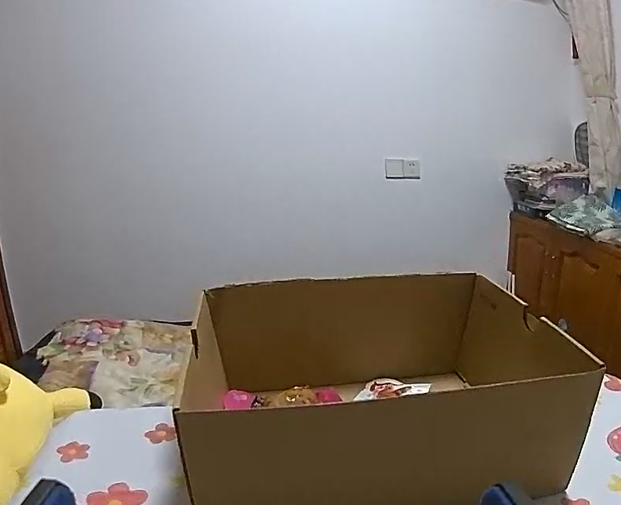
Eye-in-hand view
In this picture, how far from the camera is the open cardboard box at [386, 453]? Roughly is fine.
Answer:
11 inches.
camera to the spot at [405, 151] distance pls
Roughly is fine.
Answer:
88 inches.
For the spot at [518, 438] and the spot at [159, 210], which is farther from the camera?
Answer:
The spot at [159, 210].
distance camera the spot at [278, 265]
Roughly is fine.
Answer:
89 inches.
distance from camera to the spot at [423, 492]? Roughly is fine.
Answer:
12 inches.
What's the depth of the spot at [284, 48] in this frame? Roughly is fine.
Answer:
81 inches.
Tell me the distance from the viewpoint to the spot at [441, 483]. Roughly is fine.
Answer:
12 inches.
